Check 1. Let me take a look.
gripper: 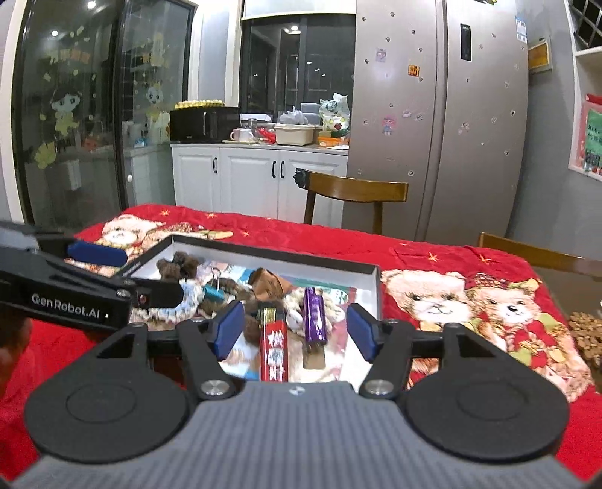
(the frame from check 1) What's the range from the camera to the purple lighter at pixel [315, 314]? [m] Roughly 0.282 metres.
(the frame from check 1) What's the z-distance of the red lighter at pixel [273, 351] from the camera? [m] The red lighter at pixel [273, 351] sits about 0.232 metres away.
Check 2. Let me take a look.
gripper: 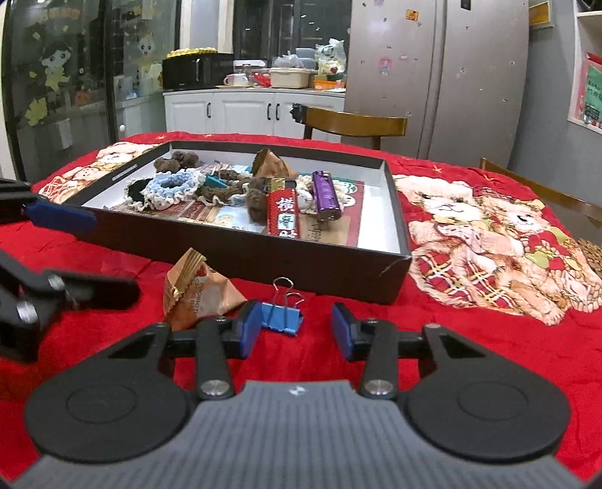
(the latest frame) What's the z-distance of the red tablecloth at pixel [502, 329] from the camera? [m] Around 0.160 metres.
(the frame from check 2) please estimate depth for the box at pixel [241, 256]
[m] 0.189 metres.
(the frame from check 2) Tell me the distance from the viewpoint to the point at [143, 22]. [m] About 1.372 metres from the camera.
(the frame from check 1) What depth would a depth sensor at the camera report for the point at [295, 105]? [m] Roughly 2.069 metres.
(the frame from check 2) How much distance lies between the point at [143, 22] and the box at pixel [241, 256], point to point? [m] Around 2.300 metres.
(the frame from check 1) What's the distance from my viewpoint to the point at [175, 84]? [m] Looks like 1.955 metres.
